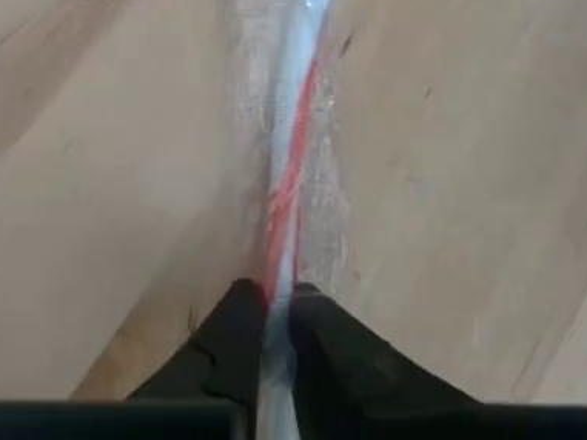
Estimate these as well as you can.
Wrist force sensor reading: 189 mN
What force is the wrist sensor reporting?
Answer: 189 mN
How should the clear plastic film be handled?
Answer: Gently, so it doesn't tear.
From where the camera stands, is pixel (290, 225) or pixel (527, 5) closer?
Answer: pixel (290, 225)
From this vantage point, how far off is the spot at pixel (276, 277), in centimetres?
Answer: 10.3
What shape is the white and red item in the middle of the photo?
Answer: It is long and thin, like a narrow strip or stick.
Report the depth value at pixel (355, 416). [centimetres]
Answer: 6.2
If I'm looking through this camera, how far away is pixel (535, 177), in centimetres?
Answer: 12.8
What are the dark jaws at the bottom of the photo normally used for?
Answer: They are used to grip and hold objects.
